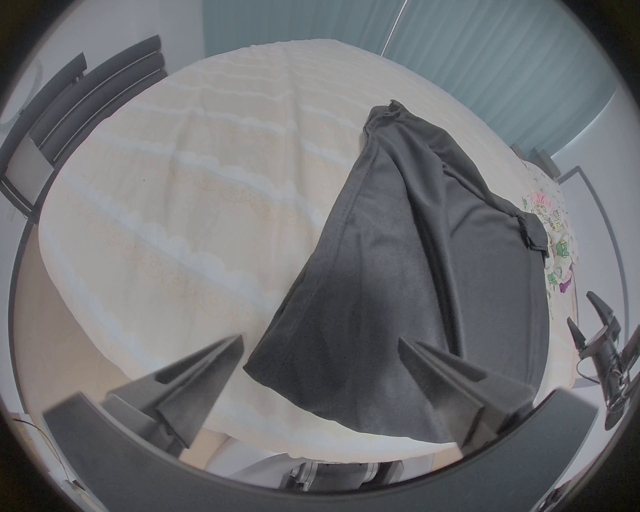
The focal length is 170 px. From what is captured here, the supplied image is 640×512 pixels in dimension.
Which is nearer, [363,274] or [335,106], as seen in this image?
[363,274]

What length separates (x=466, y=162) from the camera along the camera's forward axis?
0.192m

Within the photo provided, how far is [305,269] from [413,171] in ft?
0.528

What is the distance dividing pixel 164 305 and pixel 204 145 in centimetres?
14.8

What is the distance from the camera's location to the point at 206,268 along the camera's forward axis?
10.1 centimetres

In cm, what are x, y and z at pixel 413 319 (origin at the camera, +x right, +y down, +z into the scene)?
(7.1, 4.8, 11.6)

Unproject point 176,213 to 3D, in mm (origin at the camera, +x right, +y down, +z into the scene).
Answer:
(-109, -33, 107)

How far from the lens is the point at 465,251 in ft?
0.499

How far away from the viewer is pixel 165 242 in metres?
0.099

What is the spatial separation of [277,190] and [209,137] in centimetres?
10.4

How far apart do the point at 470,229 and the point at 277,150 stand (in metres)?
0.233

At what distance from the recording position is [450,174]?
0.192 m

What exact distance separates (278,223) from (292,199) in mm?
24

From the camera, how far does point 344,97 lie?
0.702 feet

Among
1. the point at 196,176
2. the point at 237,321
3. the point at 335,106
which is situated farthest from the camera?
the point at 335,106

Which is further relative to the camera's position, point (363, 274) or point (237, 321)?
point (363, 274)

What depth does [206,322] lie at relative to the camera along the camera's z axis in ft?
0.298

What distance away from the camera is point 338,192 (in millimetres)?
141

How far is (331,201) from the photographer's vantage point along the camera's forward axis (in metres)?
0.136

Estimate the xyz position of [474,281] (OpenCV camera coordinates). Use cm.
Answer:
(16.4, 2.7, 14.3)

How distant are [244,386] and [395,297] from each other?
0.118m

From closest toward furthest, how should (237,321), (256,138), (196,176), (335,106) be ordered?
(237,321) → (196,176) → (256,138) → (335,106)

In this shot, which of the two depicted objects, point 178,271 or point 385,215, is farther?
point 385,215
